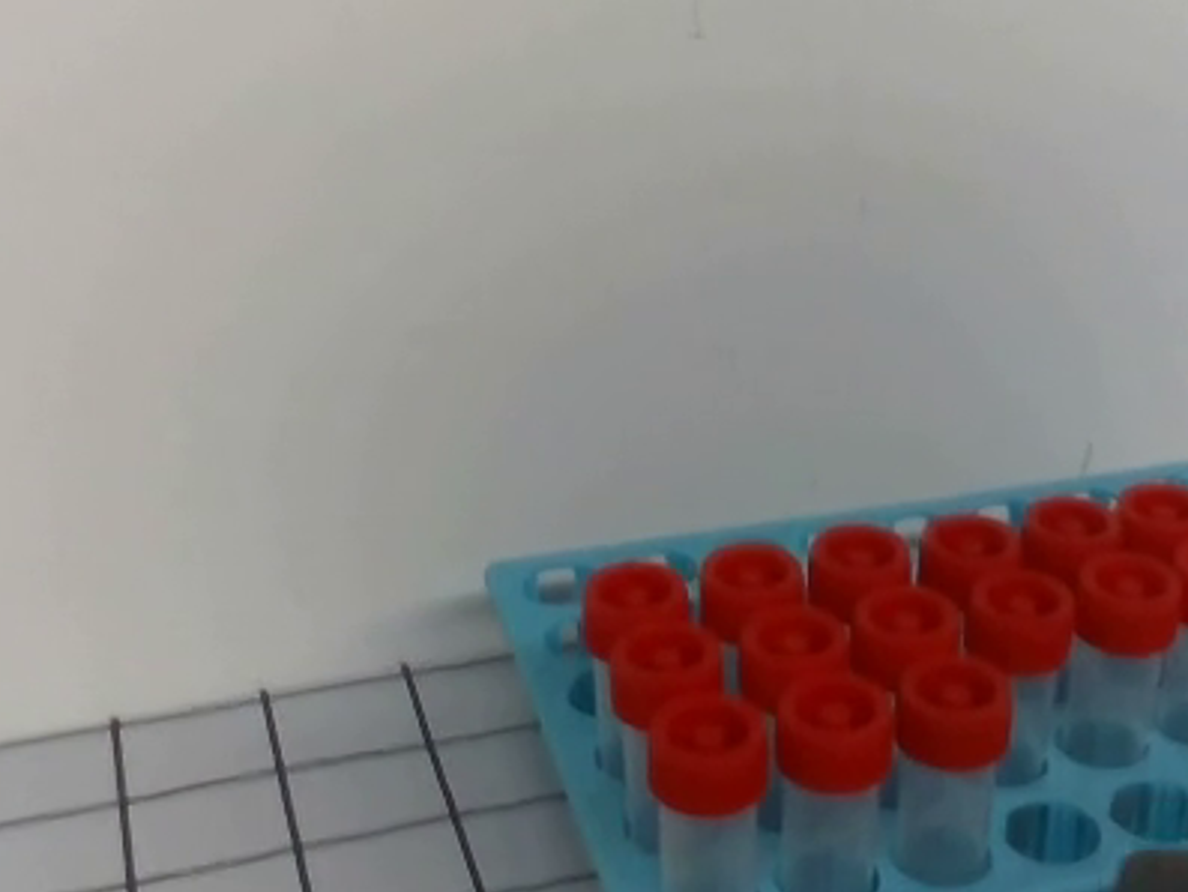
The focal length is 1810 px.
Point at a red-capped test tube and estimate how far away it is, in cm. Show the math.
Location: (1015, 618)
Edges: (1020, 573), (1020, 782)
Apparent size = 782 − 573 = 209 px
True size ≈ 6.0 cm
Distance = focal length × true size ÷ apparent size = 1810 × 6.0 ÷ 209 = 52.0 cm
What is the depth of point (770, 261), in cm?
63.0
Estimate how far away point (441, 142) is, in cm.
57.1
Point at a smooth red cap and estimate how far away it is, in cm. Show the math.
Location: (710, 767)
Edges: (710, 695), (710, 818)
Apparent size = 818 − 695 = 123 px
True size ≈ 3.0 cm
Distance = focal length × true size ÷ apparent size = 1810 × 3.0 ÷ 123 = 44.1 cm
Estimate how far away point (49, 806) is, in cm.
61.0
